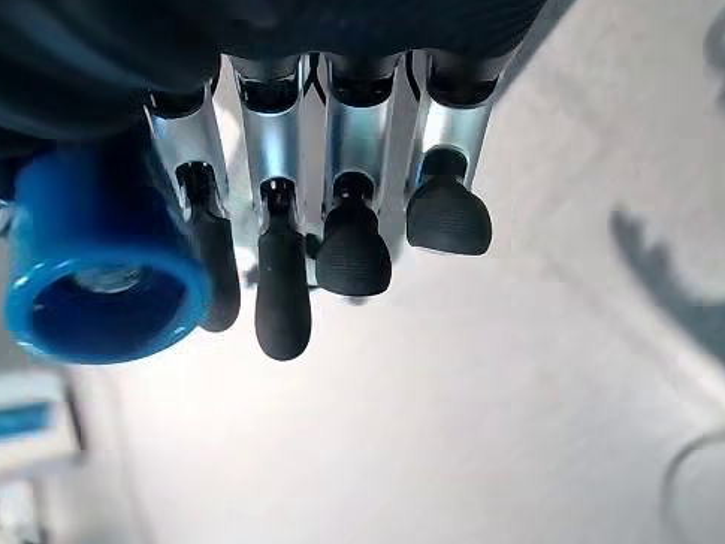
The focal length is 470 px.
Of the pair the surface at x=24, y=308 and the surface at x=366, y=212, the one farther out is the surface at x=366, y=212.
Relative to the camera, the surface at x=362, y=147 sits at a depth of 13.2 centimetres.
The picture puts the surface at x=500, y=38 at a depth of 7.5 centimetres.
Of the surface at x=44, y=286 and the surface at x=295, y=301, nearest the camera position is the surface at x=44, y=286.
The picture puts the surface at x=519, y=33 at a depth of 8.0 centimetres.
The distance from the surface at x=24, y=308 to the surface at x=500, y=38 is 9.0 centimetres.
